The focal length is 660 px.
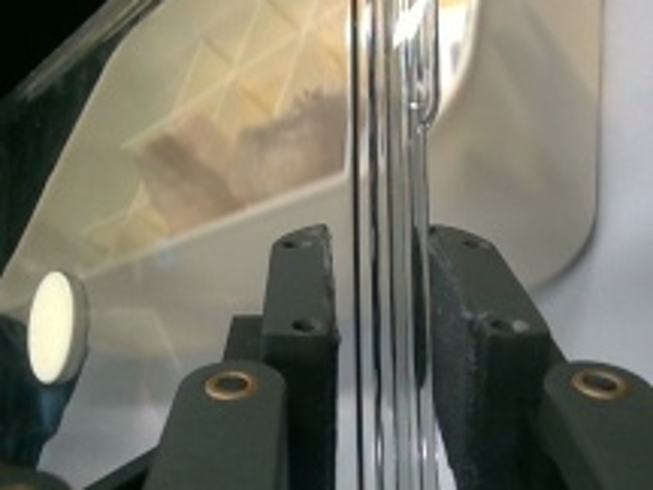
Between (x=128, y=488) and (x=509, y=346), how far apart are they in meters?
0.043

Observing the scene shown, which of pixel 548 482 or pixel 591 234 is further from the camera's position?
pixel 591 234

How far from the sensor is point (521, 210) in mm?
168

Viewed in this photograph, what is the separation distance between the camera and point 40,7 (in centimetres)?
114.9

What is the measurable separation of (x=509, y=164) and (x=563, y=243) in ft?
0.124

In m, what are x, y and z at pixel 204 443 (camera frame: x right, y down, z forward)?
(-0.012, 0.019, 0.062)

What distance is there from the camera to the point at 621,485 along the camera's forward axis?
0.186 feet

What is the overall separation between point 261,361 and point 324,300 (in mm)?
12

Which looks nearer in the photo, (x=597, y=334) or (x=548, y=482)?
(x=548, y=482)

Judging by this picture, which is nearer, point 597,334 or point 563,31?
point 597,334

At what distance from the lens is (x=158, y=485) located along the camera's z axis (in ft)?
0.184

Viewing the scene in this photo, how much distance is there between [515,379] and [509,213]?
0.320 ft

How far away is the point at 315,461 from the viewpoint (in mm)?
79

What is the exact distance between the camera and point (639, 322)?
0.552 feet

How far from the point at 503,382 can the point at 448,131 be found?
0.080m

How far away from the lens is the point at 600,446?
6.2cm

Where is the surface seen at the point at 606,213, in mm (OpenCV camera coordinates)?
(82, -9, 192)

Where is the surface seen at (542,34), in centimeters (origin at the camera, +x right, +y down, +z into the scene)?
(6.0, -5.8, 18.2)

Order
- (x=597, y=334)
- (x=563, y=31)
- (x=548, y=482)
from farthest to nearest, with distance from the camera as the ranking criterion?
(x=563, y=31) > (x=597, y=334) > (x=548, y=482)

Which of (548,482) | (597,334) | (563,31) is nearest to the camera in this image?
(548,482)

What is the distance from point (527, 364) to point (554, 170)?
0.109 m

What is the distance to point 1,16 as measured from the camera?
1.097 m

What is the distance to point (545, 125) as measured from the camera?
0.171 meters
